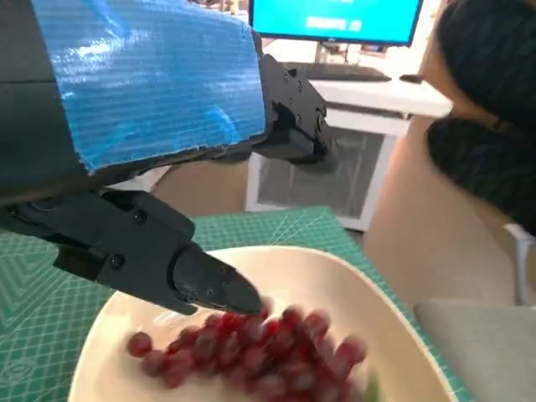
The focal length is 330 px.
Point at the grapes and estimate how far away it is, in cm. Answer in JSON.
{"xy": [252, 352], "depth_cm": 22.0}
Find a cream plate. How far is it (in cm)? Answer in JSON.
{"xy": [394, 319], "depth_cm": 26.0}
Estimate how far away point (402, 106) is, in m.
1.085
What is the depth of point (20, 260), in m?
0.343
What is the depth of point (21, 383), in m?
0.237
